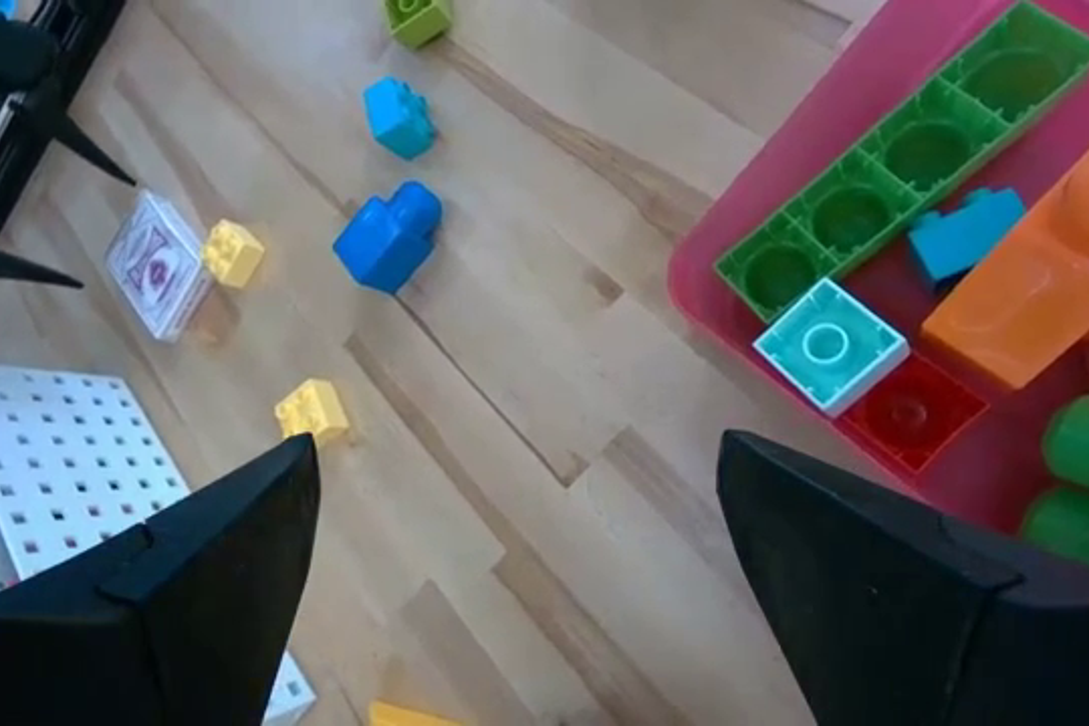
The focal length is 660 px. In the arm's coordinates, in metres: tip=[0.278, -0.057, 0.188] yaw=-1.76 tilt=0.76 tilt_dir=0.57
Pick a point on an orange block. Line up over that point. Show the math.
Orange block: pixel (1031, 303)
Going straight down, the gripper lands at: (753, 468)
Gap right in the picture ≈ 0.086 m
Gap up in the picture ≈ 0.046 m
Picture right, in the arm's axes = (cos(yaw), sin(yaw)) = (cos(-1.76), sin(-1.76)) = (-0.188, -0.982)
Picture up, in the arm's axes = (-sin(yaw), cos(yaw)) = (0.982, -0.188)
Move = gap right × picture right + gap up × picture up = 0.086 × (-0.188, -0.982) + 0.046 × (0.982, -0.188) = (0.029, -0.093) m
Target = tip + move = (0.278, -0.057) + (0.029, -0.093) = (0.307, -0.150) m
Distance to move = √(0.029² + (-0.093)²) = 0.097 m
Lined up before the move (within 0.02 m)? 0.097 ≥ 0.02, so no
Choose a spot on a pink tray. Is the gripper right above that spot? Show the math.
Pink tray: pixel (983, 480)
Going straight down, the gripper lands at: (753, 468)
Gap right in the picture ≈ 0.076 m
Gap up in the picture ≈ -0.004 m
Picture right, in the arm's axes = (cos(yaw), sin(yaw)) = (cos(-1.76), sin(-1.76)) = (-0.188, -0.982)
Picture up, in the arm's axes = (-sin(yaw), cos(yaw)) = (0.982, -0.188)
Move = gap right × picture right + gap up × picture up = 0.076 × (-0.188, -0.982) + (-0.004) × (0.982, -0.188) = (-0.018, -0.074) m
Target = tip + move = (0.278, -0.057) + (-0.018, -0.074) = (0.260, -0.131) m
Distance to move = √((-0.018)² + (-0.074)²) = 0.076 m
Lined up (within 0.02 m)? 0.076 ≥ 0.02, so no
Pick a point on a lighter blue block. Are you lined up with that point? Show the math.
Lighter blue block: pixel (829, 343)
Going straight down, the gripper lands at: (753, 468)
Gap right in the picture ≈ 0.035 m
Gap up in the picture ≈ 0.040 m
Picture right, in the arm's axes = (cos(yaw), sin(yaw)) = (cos(-1.76), sin(-1.76)) = (-0.188, -0.982)
Picture up, in the arm's axes = (-sin(yaw), cos(yaw)) = (0.982, -0.188)
Move = gap right × picture right + gap up × picture up = 0.035 × (-0.188, -0.982) + 0.040 × (0.982, -0.188) = (0.033, -0.042) m
Target = tip + move = (0.278, -0.057) + (0.033, -0.042) = (0.311, -0.099) m
Distance to move = √(0.033² + (-0.042)²) = 0.053 m
Lined up (within 0.02 m)? 0.053 ≥ 0.02, so no
